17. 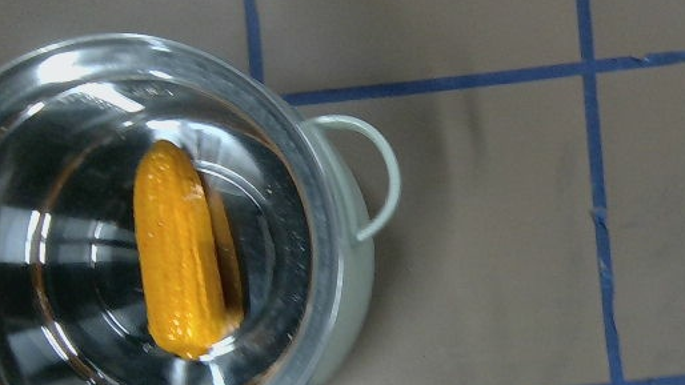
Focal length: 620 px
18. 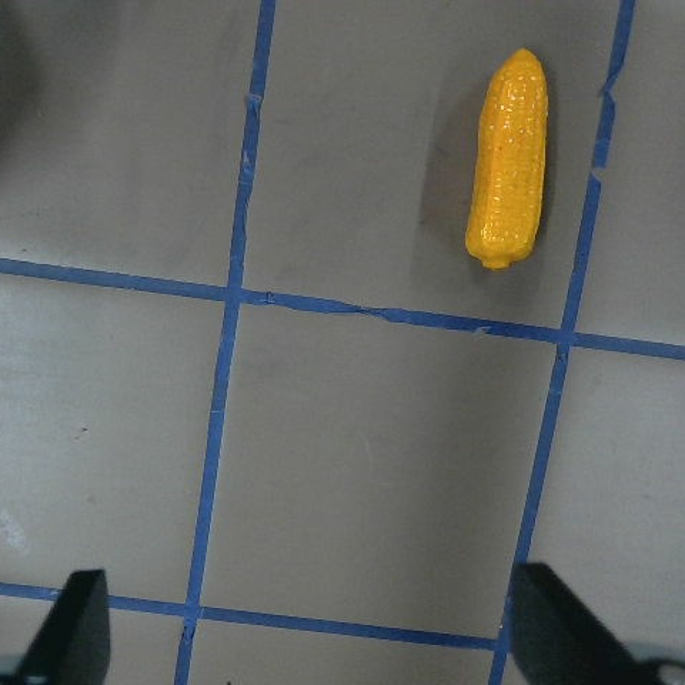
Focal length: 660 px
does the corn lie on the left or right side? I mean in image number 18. right
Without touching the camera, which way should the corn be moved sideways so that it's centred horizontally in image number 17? right
